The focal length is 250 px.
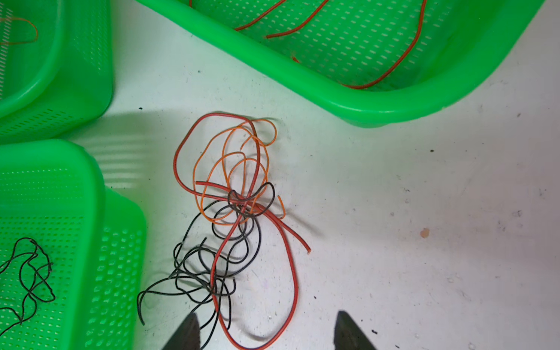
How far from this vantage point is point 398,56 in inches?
9.78

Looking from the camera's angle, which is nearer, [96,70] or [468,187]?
[468,187]

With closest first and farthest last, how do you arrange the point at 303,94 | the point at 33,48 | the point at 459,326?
1. the point at 303,94
2. the point at 459,326
3. the point at 33,48

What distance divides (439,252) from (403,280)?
0.113ft

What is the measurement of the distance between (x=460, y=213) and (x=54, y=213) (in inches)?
17.09

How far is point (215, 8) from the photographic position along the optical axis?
1.045ft

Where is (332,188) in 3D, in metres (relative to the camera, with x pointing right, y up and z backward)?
(0.047, -0.012, -0.235)

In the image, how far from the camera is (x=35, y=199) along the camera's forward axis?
0.949ft

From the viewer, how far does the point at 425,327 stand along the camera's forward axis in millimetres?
193

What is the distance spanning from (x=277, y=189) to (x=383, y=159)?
0.323 ft

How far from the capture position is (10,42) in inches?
15.82

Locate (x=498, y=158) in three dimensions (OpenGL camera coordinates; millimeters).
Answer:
(172, 12, -212)

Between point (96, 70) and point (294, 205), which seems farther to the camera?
point (96, 70)

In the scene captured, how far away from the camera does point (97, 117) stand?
32.5cm

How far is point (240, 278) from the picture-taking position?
0.763 ft

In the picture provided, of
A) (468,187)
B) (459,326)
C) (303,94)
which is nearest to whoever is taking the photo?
(303,94)

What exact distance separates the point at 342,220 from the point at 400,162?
69mm

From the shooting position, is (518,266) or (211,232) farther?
(211,232)

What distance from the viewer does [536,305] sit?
0.603 ft

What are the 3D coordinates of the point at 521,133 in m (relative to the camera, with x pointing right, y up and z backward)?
(0.189, 0.030, -0.213)

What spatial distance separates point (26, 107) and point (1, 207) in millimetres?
174

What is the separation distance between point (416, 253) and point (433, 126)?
0.339 ft

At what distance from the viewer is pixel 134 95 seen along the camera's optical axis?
32.2 cm
